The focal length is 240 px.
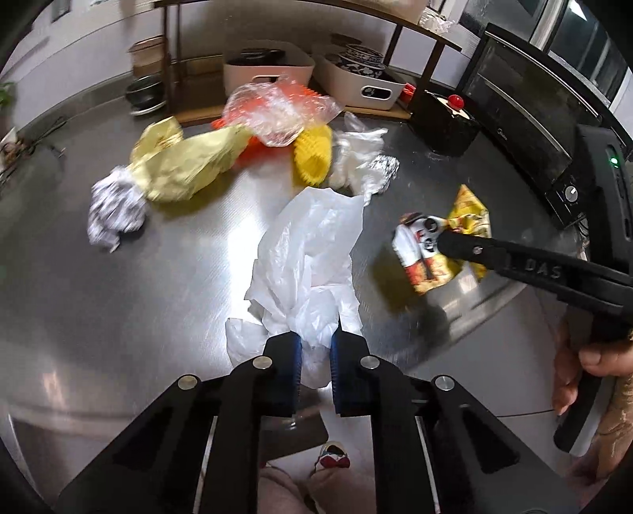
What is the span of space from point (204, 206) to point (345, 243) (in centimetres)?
14.9

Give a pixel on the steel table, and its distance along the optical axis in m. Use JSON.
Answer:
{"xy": [119, 301], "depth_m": 0.146}

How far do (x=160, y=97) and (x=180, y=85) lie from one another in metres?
0.10

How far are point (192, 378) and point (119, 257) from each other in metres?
0.17

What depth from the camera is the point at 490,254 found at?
0.12 metres

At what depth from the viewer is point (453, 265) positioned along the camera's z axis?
0.15 metres

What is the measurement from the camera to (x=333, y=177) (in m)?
0.24

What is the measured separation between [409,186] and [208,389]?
29.6cm

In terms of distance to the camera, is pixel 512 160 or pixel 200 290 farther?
pixel 512 160

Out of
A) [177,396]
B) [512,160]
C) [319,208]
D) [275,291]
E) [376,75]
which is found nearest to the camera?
[177,396]

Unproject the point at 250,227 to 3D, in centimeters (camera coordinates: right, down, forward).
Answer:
(-5.8, -2.4, 20.6)

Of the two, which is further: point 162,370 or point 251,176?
point 251,176

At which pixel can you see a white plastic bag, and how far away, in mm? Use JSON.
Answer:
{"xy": [313, 253], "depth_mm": 129}

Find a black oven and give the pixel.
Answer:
[526,107]

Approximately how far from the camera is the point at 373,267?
8.33 inches

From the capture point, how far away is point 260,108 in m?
0.20

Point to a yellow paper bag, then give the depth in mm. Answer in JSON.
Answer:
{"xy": [186, 166], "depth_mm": 160}

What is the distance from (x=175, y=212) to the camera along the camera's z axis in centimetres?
19.8

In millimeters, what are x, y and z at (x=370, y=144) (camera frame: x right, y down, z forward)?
(50, -105, 209)

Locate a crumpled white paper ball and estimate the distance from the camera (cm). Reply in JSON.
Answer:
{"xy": [115, 210], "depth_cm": 14.7}

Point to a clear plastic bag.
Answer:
(277, 115)

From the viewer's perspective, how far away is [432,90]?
567mm

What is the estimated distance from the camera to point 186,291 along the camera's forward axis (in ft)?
0.54
